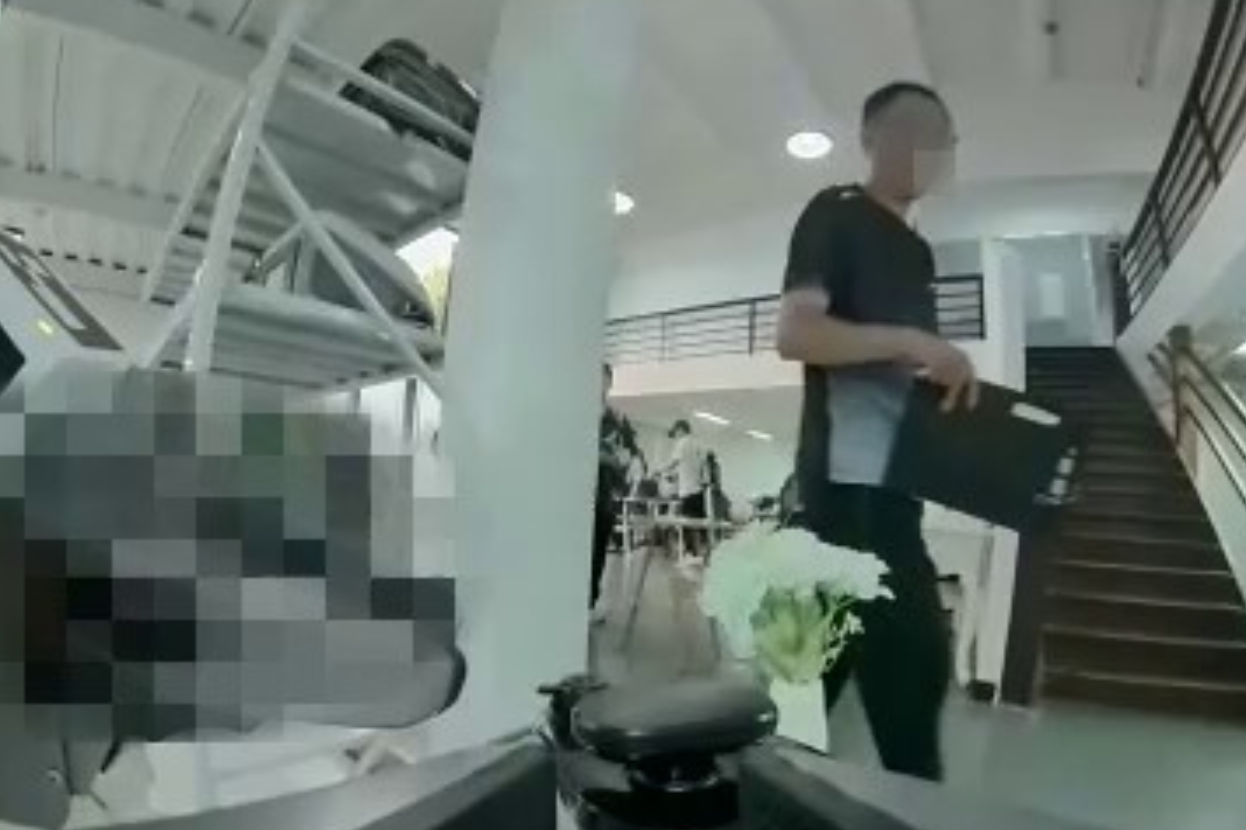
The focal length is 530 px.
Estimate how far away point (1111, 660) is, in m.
1.96
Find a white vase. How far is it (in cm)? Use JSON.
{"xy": [799, 709], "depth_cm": 47.4}
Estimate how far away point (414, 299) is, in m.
1.15
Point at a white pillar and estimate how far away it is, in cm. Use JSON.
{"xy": [537, 260], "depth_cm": 96.9}
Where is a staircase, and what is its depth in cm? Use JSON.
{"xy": [1135, 607], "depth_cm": 212.4}
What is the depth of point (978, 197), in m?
5.81
